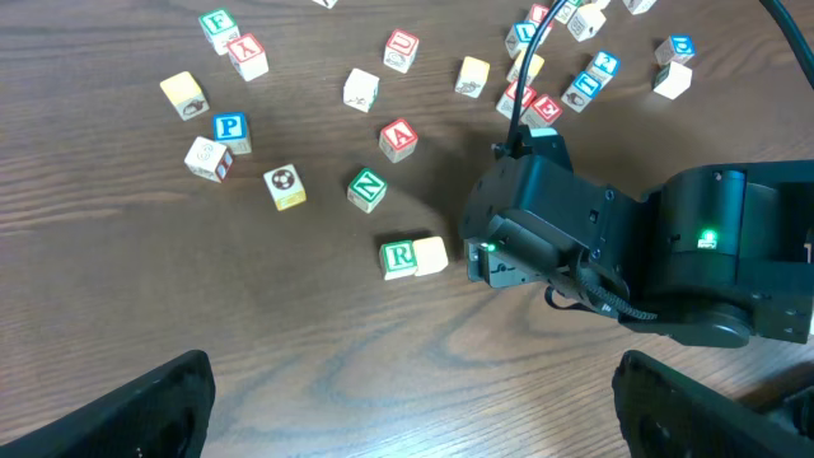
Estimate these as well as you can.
**After rotating this photo by 360 degrees, is the pale yellow-faced cube at pixel (x=473, y=75) to the right or left of the blue-numbered wooden cube at pixel (x=230, y=125)?**
right

**Within the frame, could more equal-width items be lined up side by side to the right of the blue-numbered wooden cube at pixel (x=230, y=125) than to its left?**
yes

